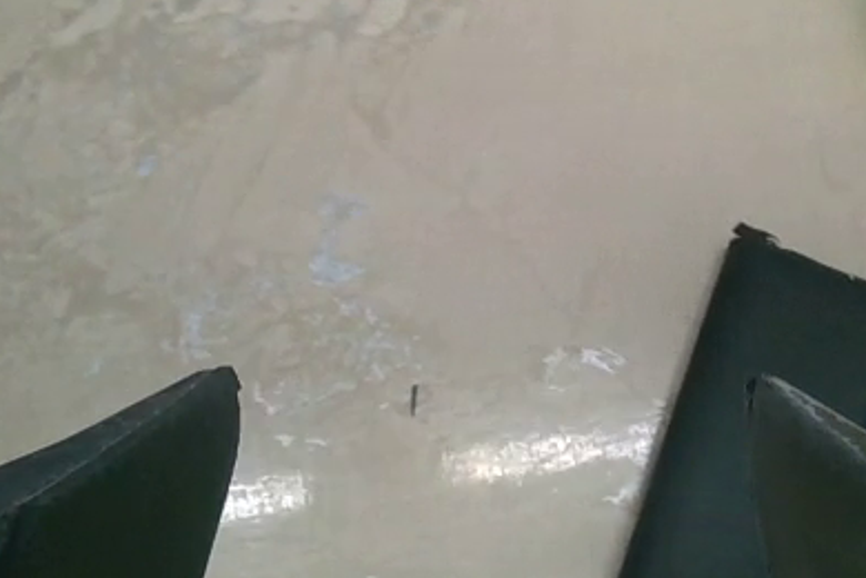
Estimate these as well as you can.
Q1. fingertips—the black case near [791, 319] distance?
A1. 370 millimeters.

